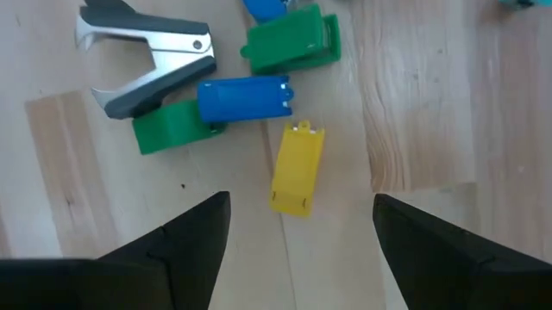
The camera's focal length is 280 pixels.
Looking at the picture, what's the actual width of the yellow stapler at <297, 168>?
Answer:
1.7 centimeters
Estimate the distance between the camera and the yellow stapler at <297, 168>.
(A) 3.1 centimeters
(B) 11.4 centimeters
(C) 5.9 centimeters
Answer:
(B) 11.4 centimeters
How far is the black-and-silver staple remover at <182, 62> from me, looking through this camera?
(A) 19.9 centimeters
(B) 12.2 centimeters
Answer:
(B) 12.2 centimeters
Give me a length estimate for the yellow stapler at <297, 168>.
(A) 0.7 centimeters
(B) 1.2 centimeters
(C) 2.2 centimeters
(D) 3.9 centimeters
Answer:
(D) 3.9 centimeters
